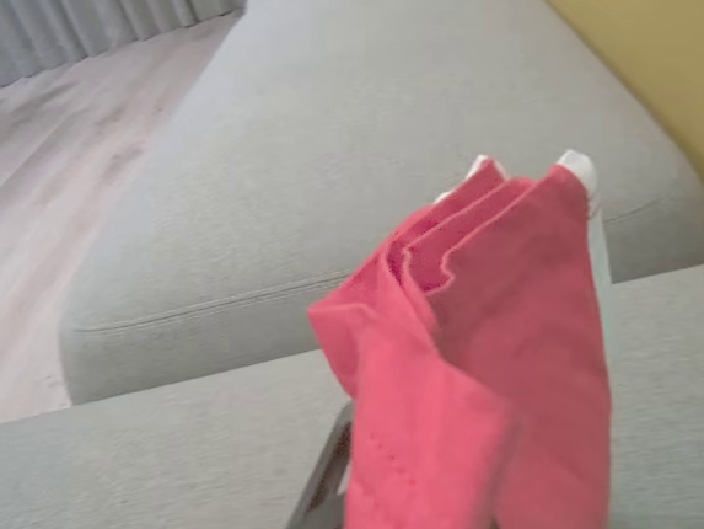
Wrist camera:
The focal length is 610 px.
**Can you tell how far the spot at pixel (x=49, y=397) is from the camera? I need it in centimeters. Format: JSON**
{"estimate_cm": 103.2}

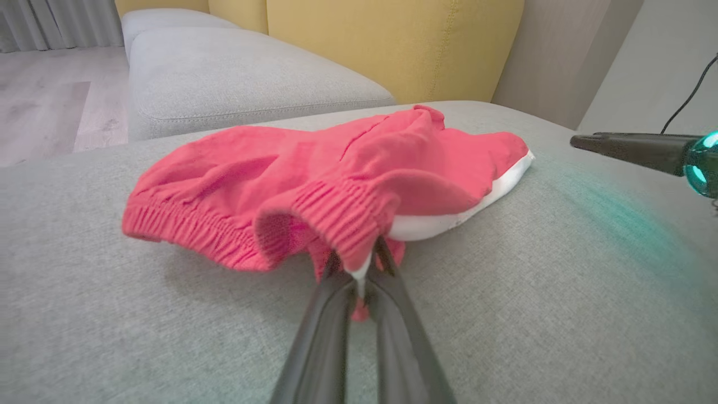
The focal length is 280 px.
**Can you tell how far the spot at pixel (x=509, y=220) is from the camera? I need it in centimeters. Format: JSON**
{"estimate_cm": 21.2}

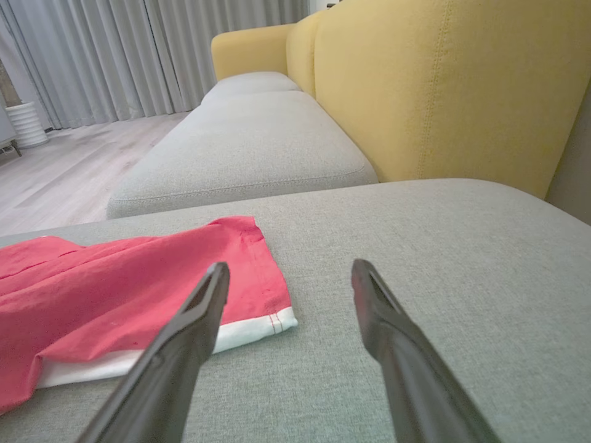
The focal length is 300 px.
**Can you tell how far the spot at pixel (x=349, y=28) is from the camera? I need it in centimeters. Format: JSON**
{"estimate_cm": 87.2}

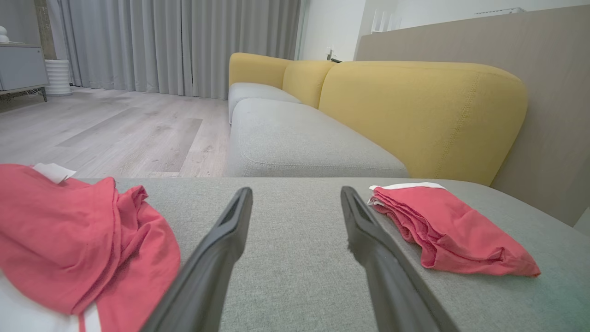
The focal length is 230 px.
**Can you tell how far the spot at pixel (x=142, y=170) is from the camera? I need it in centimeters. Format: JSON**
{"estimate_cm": 112.6}

